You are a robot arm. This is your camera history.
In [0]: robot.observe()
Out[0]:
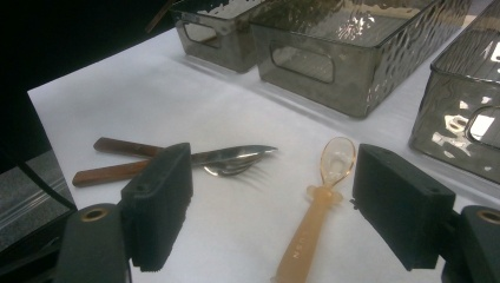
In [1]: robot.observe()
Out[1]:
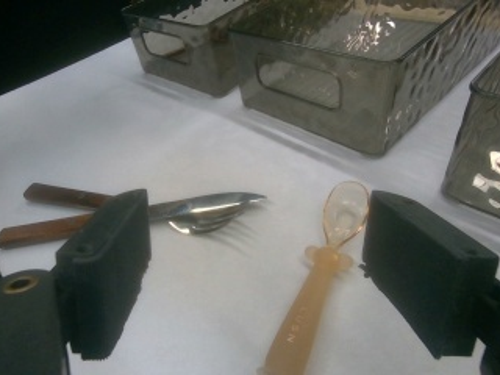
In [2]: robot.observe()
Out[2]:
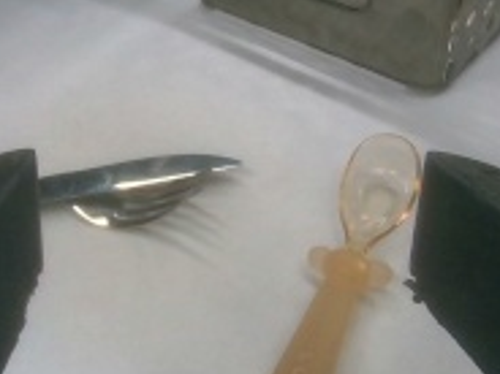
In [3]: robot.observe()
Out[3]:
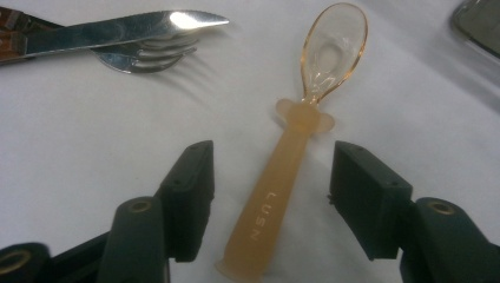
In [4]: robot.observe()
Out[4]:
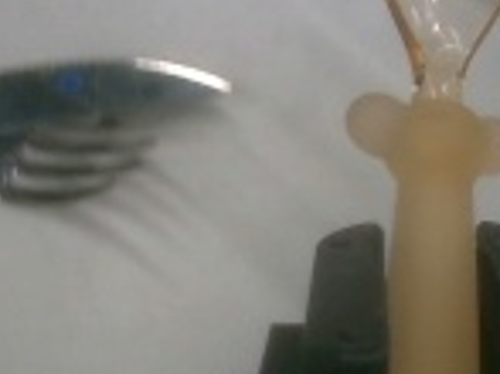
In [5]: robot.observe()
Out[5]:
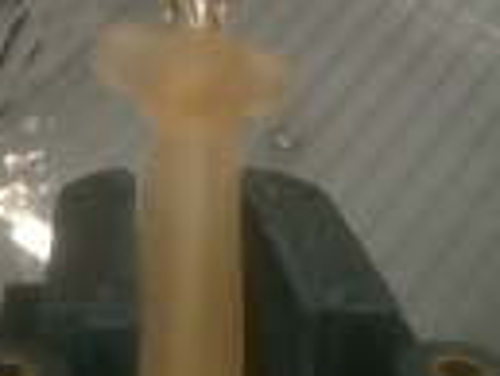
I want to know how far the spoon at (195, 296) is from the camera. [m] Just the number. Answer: 0.086
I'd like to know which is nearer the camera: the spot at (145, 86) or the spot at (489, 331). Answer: spot at (145, 86)
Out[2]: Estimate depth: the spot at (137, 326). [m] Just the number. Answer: 0.204
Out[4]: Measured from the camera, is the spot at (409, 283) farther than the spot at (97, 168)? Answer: no
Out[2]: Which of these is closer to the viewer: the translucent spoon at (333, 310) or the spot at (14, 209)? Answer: spot at (14, 209)
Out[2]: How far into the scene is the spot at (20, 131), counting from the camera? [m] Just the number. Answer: 0.277
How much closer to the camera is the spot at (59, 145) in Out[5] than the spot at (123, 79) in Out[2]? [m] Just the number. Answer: 0.043
